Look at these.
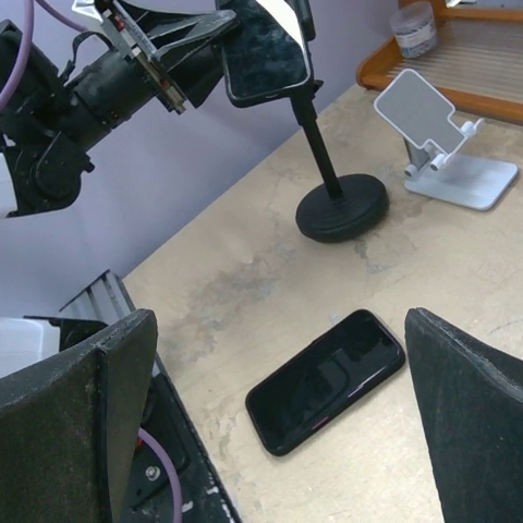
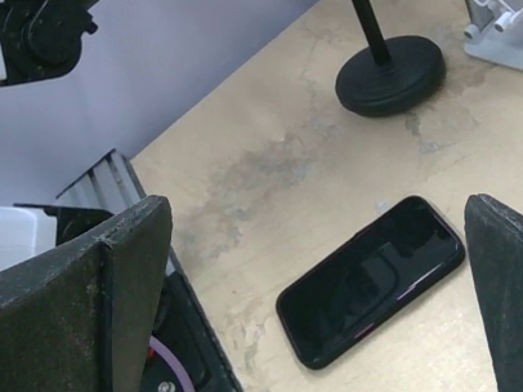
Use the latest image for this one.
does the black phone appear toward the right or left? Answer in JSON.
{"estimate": "right"}

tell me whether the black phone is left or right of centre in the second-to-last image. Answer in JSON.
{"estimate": "right"}

